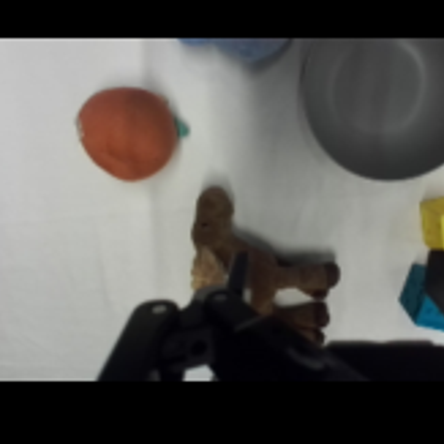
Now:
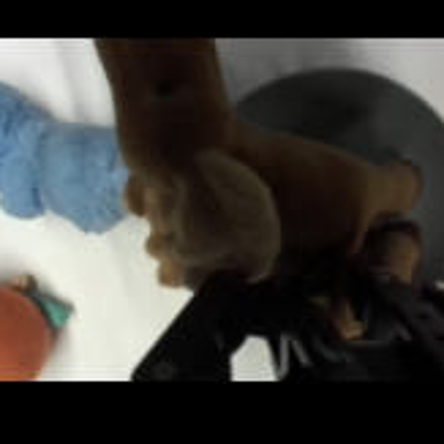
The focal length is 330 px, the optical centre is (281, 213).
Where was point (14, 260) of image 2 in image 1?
[157, 83]
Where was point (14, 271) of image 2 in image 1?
[155, 92]
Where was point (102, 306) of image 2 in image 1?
[209, 133]
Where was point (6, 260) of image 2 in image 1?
[152, 82]
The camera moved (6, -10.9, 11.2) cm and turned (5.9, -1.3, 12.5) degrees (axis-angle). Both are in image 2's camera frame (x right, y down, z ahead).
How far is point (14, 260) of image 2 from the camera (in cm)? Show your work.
In image 1: (157, 83)
Lens distortion: small
Without the rotation = (157, 83) rotated by (-5.9, 1.3, -12.5) degrees = (148, 149)
Shift in x = 148 − 14 = 134 px
Pixels from centre = 148 − 281 = -133 px
Depth = (focal length × move right − pixels from centre × move ahead) / shift = (330 × 6 − (-133) × 11.2) / 134 = (1980 − (-1489.6)) / 134 = 3469.6 / 134 = 25.9 cm
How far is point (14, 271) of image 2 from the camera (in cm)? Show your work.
In image 1: (155, 92)
Lens distortion: small
Without the rotation = (155, 92) rotated by (-5.9, 1.3, -12.5) degrees = (148, 158)
Shift in x = 148 − 14 = 134 px
Pixels from centre = 148 − 281 = -133 px
Depth = (focal length × move right − pixels from centre × move ahead) / shift = (330 × 6 − (-133) × 11.2) / 134 = (1980 − (-1489.6)) / 134 = 3469.6 / 134 = 25.9 cm
